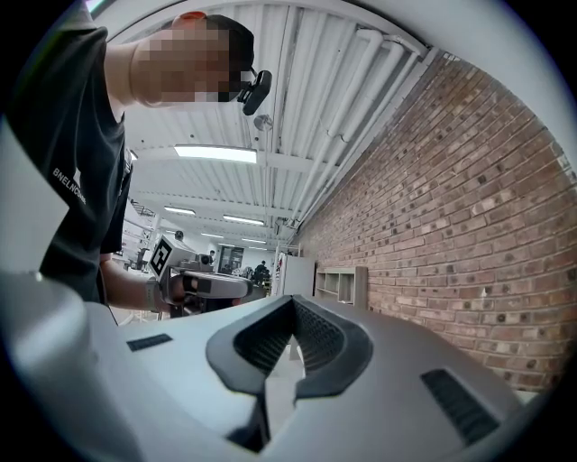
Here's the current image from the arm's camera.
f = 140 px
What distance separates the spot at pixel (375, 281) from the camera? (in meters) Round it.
The camera sees the spot at pixel (375, 281) at a depth of 0.95 m.
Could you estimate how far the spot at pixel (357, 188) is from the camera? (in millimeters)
The spot at pixel (357, 188) lies at roughly 1387 mm from the camera.
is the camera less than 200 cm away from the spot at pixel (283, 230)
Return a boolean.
false
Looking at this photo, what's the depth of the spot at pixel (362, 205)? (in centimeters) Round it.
The distance from the camera to the spot at pixel (362, 205) is 127 cm.
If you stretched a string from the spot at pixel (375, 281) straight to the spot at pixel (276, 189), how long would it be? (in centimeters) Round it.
Going straight from the spot at pixel (375, 281) to the spot at pixel (276, 189) covers 248 cm.
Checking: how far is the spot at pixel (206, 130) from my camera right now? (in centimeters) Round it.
The estimated depth of the spot at pixel (206, 130) from the camera is 148 cm.
